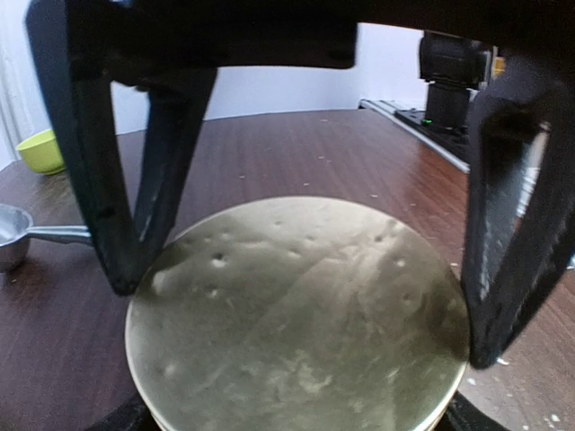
- Please estimate how far the round tan lid at [296, 314] lies from the yellow-green bowl at [40, 151].
- 402 mm
- between the round tan lid at [296, 314] and the yellow-green bowl at [40, 151] which is further from camera
- The yellow-green bowl
- Which object has the greater depth, the spot at pixel [331, 60] or the spot at pixel [107, 285]?
- The spot at pixel [107, 285]
- Please tell me the depth of the spot at pixel [418, 94] as seen from the camera.
- 556 mm
- Which is at less depth: the spot at pixel [318, 93] or the spot at pixel [462, 161]?
- The spot at pixel [462, 161]
- Does the spot at pixel [420, 44] lie beyond 200 mm of the camera? Answer yes or no.
- Yes
- distance camera the spot at pixel [55, 205]
- 245 mm
